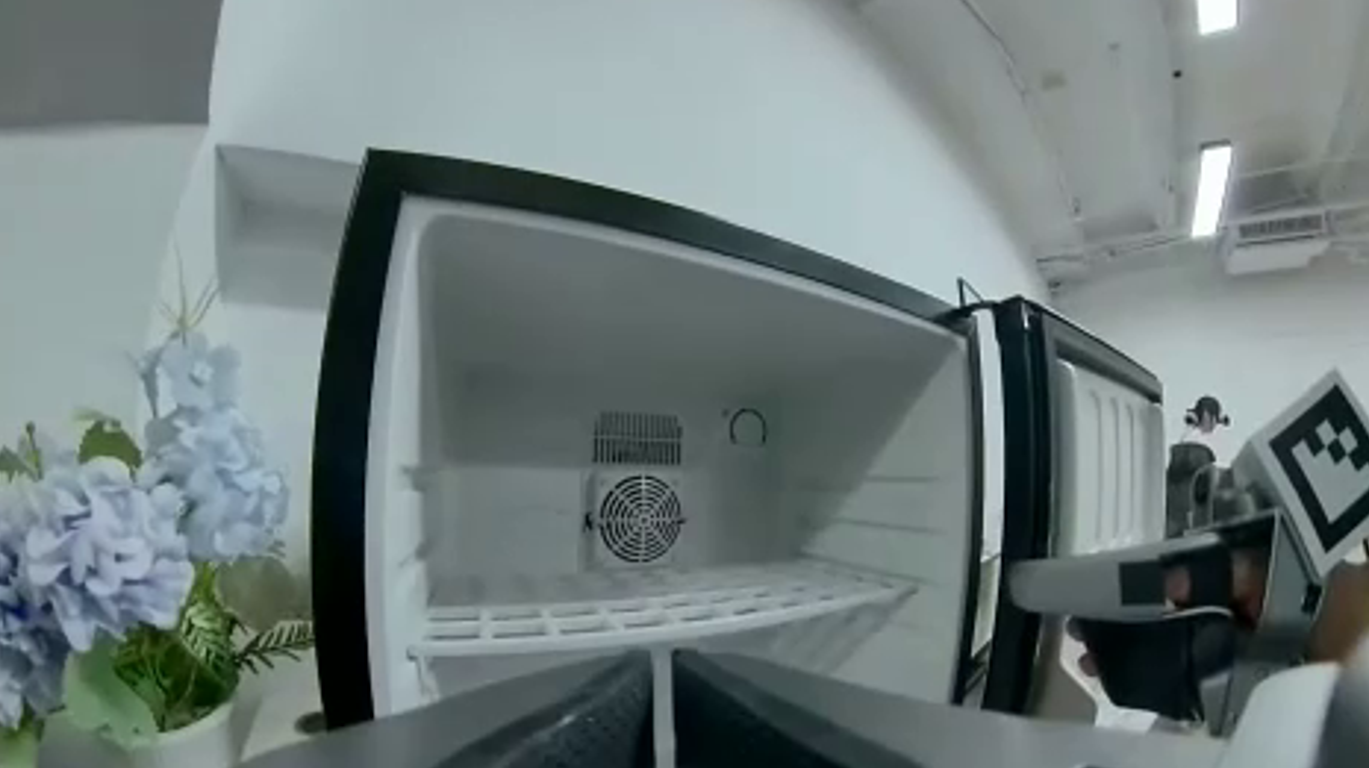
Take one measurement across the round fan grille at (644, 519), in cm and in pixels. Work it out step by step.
True size ≈ 7.5 cm
Opposite edges: (599, 519), (681, 519)
Size in pixels = 681 - 599 = 82 px
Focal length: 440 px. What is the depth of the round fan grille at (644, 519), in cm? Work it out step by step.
Depth = focal length * true size / size in pixels = 440 * 7.5 / 82 = 40.2 cm
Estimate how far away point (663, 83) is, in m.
0.719
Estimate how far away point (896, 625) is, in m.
0.317
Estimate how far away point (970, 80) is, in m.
1.559
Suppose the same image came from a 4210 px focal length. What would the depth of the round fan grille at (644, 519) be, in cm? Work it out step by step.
Depth = focal length * true size / size in pixels = 4210 * 7.5 / 82 = 385.1 cm
